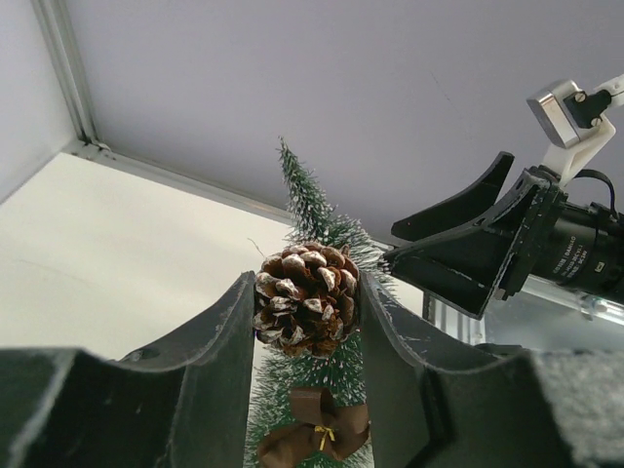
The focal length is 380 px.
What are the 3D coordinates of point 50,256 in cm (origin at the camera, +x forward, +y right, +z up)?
(56.3, -39.6, -3.0)

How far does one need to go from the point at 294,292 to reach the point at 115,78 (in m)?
0.700

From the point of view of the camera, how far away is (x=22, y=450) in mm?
29

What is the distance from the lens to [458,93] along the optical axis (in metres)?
0.536

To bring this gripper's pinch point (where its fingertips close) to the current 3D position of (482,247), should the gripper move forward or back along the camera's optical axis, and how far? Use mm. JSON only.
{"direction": "forward", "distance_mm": 105}

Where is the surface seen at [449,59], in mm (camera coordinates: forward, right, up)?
(508, 181, 238)

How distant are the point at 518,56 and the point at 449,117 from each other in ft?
0.376

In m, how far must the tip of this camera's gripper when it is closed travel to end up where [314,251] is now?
0.015

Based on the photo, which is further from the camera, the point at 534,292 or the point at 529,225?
the point at 534,292

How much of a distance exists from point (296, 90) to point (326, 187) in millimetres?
192

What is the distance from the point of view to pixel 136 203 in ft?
2.153

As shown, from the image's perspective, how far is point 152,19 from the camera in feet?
1.870

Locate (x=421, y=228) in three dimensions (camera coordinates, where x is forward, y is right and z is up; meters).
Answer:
(0.359, 0.100, 0.008)

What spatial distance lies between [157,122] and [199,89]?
0.127m

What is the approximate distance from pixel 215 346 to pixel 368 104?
1.840 ft

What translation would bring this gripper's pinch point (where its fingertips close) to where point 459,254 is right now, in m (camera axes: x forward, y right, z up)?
(0.114, 0.102, 0.005)

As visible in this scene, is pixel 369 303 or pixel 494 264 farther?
pixel 494 264

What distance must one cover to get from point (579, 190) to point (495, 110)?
0.660ft

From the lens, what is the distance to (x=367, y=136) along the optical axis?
626 mm

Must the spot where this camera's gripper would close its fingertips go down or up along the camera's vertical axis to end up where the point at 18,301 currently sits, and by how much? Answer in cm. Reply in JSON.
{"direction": "down", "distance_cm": 7.1}

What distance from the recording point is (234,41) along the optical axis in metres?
0.564

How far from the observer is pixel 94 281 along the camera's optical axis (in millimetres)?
554

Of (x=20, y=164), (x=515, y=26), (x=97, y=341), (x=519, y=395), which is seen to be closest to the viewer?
(x=519, y=395)

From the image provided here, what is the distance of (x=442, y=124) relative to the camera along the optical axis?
1.892 feet

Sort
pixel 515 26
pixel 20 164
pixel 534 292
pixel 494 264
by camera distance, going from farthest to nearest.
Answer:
pixel 534 292 → pixel 20 164 → pixel 515 26 → pixel 494 264

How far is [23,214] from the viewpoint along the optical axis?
59.5cm

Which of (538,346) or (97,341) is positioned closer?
(97,341)
